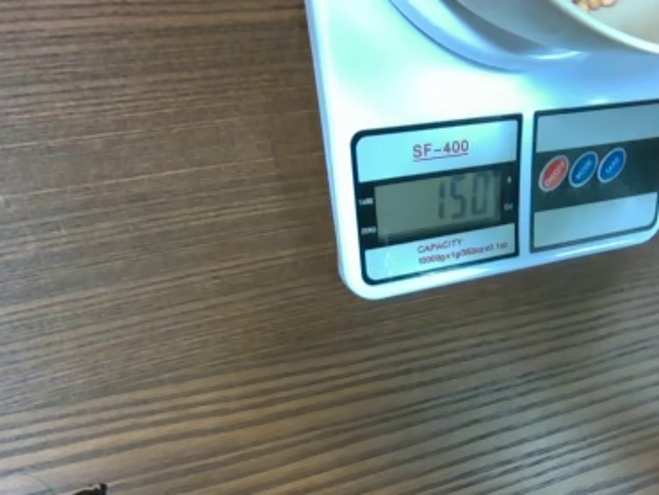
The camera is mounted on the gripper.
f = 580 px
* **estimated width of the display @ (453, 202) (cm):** 1.9
